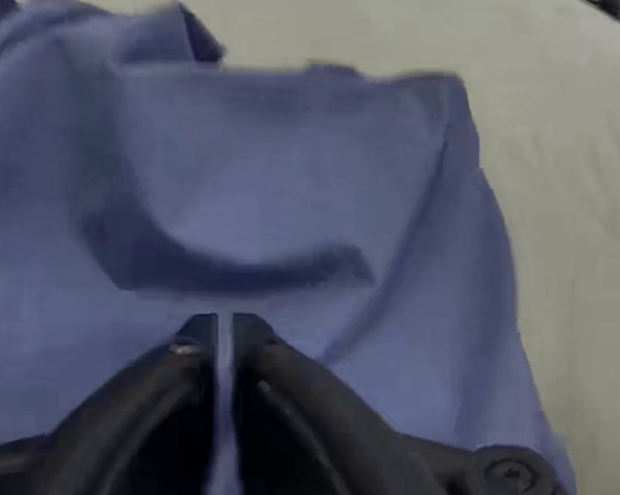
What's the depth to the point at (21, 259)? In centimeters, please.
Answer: 13.3cm
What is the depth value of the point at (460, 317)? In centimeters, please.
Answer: 18.0cm
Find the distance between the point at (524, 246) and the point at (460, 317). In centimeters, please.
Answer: 8.0cm
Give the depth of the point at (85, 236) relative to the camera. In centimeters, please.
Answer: 14.5cm
